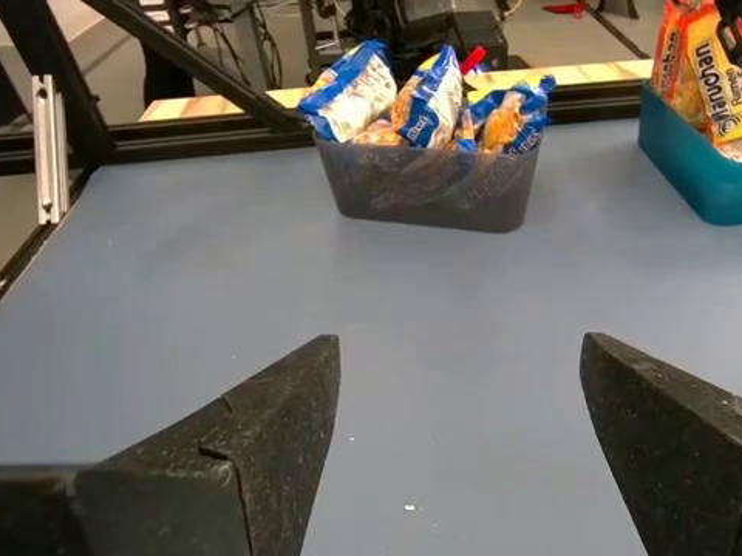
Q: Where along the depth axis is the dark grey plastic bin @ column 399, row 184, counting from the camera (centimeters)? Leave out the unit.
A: 43.5
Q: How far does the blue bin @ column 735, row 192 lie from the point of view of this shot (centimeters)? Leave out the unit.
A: 41.0
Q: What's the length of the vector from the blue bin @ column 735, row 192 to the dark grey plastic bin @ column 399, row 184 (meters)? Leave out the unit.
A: 0.277
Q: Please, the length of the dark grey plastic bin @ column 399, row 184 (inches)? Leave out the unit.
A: 6.8
